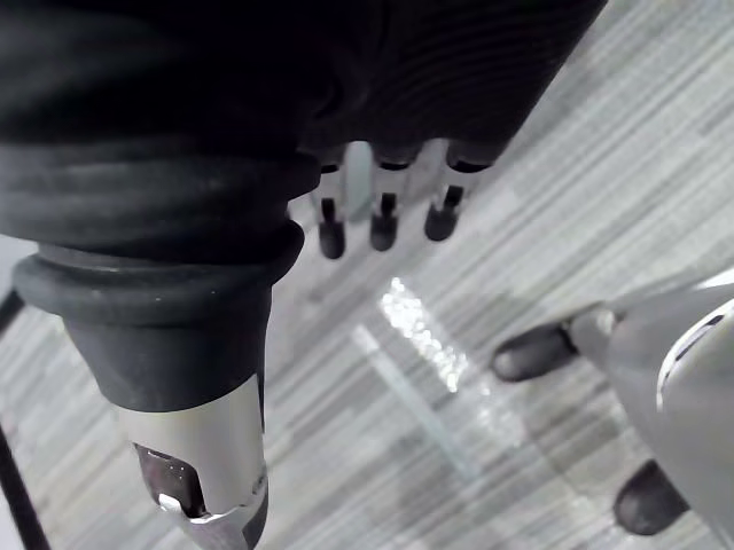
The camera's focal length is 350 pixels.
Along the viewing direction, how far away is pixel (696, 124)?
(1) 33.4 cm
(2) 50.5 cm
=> 2
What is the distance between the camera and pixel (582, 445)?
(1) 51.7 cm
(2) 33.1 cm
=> 1
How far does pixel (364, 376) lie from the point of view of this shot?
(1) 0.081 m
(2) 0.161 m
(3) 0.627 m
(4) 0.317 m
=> 3
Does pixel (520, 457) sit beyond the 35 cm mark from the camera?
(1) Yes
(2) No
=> 1
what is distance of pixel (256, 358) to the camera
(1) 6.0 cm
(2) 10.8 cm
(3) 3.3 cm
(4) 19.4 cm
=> 1
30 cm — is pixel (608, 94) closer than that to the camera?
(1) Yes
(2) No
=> 2
